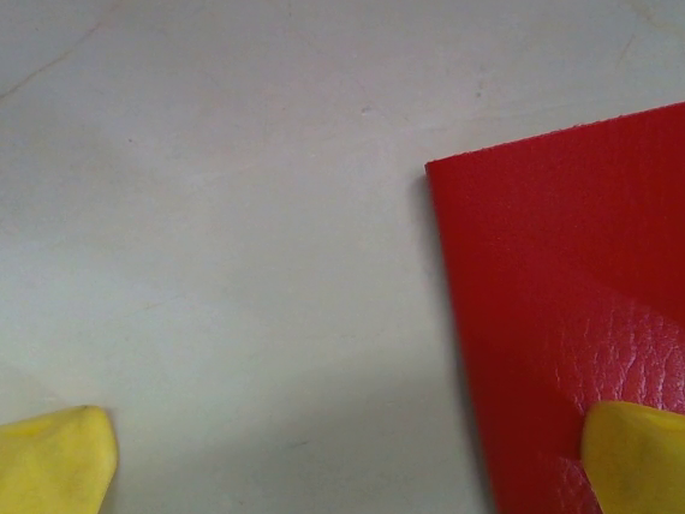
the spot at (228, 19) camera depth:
3.5 inches
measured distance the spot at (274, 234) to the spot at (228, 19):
1.7 inches
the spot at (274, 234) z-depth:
3.7 inches
